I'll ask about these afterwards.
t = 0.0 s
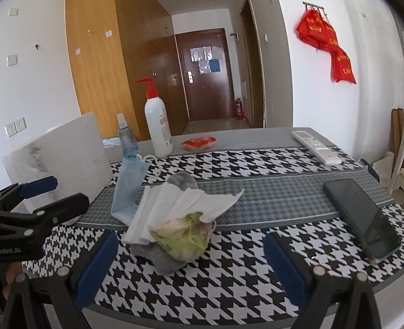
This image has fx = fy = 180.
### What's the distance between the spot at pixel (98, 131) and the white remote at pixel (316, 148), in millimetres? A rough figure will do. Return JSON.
{"estimate_mm": 480}

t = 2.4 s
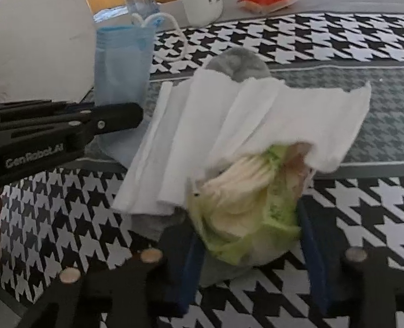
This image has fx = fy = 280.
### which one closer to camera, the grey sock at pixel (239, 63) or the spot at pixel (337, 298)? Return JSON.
{"estimate": "spot at pixel (337, 298)"}

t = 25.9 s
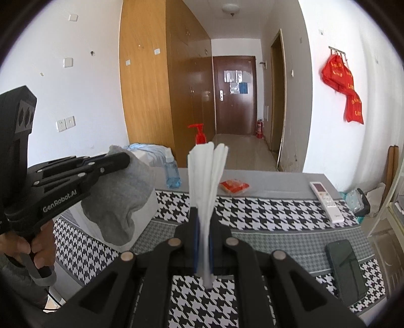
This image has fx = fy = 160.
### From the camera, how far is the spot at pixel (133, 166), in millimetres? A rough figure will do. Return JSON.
{"estimate_mm": 166}

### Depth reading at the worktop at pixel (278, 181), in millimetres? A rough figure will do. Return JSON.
{"estimate_mm": 477}

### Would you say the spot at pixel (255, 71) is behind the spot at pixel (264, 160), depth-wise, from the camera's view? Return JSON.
{"estimate": true}

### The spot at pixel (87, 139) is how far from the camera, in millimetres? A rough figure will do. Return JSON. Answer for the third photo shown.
{"estimate_mm": 1070}

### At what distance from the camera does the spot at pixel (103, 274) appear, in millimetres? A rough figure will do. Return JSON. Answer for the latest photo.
{"estimate_mm": 50}

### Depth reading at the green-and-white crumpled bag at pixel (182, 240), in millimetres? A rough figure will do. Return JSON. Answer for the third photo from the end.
{"estimate_mm": 152}

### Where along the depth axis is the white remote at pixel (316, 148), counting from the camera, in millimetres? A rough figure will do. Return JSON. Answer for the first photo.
{"estimate_mm": 348}

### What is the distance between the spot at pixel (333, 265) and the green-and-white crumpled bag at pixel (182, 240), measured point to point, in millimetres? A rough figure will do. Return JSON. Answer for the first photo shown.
{"estimate_mm": 170}

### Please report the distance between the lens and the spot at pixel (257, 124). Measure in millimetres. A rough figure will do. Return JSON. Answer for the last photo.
{"estimate_mm": 3550}

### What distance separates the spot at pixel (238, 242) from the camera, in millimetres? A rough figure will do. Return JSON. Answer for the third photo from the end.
{"estimate_mm": 193}

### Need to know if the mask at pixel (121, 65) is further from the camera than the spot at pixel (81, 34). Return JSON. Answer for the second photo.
{"estimate": false}

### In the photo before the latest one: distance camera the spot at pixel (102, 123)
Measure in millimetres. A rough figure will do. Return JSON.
{"estimate_mm": 175}

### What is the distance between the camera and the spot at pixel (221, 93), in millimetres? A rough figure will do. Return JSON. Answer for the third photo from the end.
{"estimate_mm": 3652}

